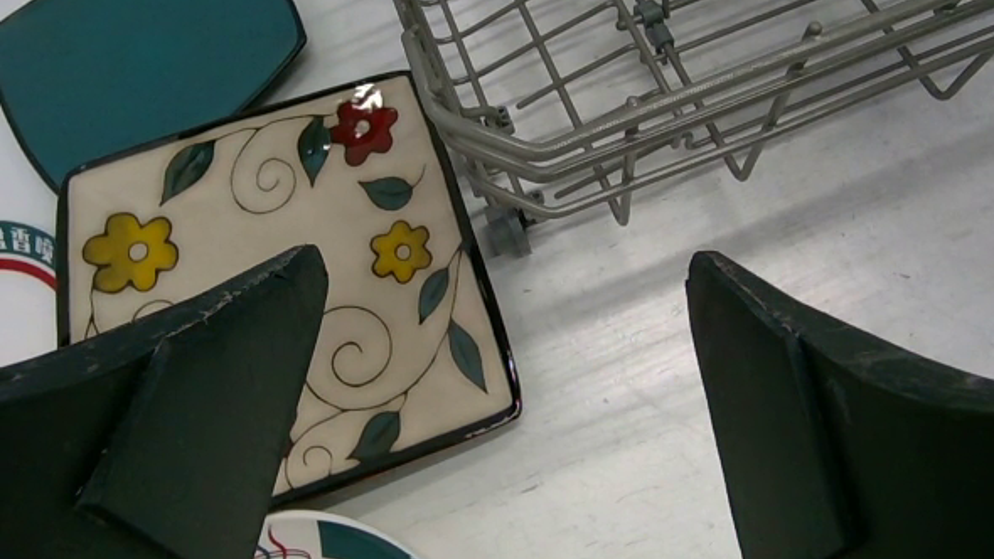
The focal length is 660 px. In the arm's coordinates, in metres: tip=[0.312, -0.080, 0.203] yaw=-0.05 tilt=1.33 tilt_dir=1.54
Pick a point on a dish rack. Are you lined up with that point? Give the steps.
Dish rack: pixel (634, 10)
Spot straight below the gripper: (559, 392)
Error right in the picture: about 0.048 m
Error up in the picture: about 0.197 m
Picture right, in the arm's axes = (cos(yaw), sin(yaw)) = (cos(-0.05), sin(-0.05)) = (0.999, -0.050)
Picture up, in the arm's axes = (-sin(yaw), cos(yaw)) = (0.050, 0.999)
Move = error right * picture right + error up * picture up = 0.048 * (0.999, -0.050) + 0.197 * (0.050, 0.999) = (0.058, 0.194) m
Goal = tip + move = (0.312, -0.080) + (0.058, 0.194) = (0.370, 0.114) m
Length of the move = sqrt(0.058^2 + 0.194^2) = 0.202 m
Lined up (within 0.02 m)? 0.202 >= 0.02, so no
